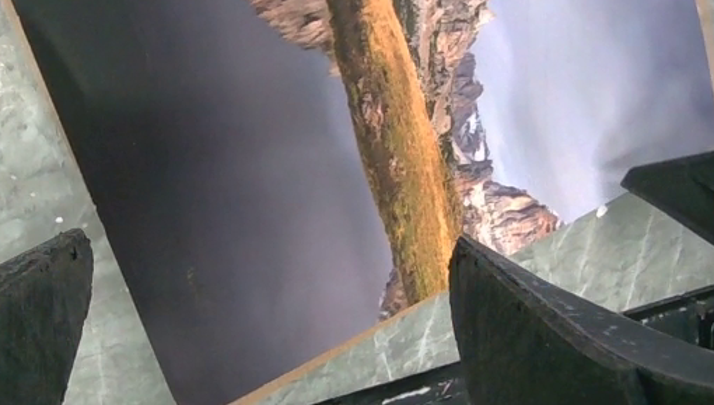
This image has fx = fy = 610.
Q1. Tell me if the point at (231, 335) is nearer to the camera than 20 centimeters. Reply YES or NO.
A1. NO

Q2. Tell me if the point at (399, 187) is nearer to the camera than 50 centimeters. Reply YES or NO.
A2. YES

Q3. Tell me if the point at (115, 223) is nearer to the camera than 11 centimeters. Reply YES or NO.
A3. NO

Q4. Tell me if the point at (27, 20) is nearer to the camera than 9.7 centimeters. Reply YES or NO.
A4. NO

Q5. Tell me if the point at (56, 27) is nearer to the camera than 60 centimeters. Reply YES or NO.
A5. YES

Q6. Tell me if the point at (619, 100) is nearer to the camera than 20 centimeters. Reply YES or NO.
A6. NO

